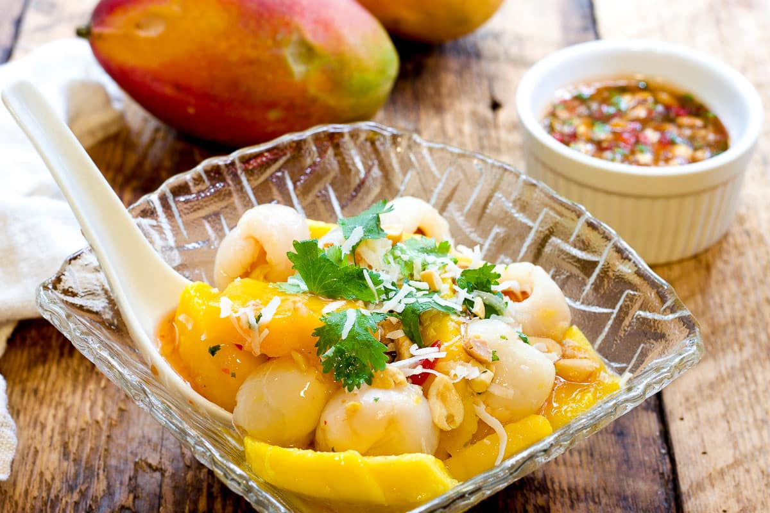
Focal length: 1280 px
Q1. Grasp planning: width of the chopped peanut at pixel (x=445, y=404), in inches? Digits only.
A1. 0.4

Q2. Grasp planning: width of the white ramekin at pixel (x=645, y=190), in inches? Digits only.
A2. 3.8

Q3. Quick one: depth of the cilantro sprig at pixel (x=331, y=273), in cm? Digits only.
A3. 38.7

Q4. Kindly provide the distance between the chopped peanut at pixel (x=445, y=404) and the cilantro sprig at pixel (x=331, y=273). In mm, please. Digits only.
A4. 53

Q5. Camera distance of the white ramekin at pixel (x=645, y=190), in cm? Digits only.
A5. 48.6

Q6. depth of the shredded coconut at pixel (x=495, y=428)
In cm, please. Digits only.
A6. 37.5

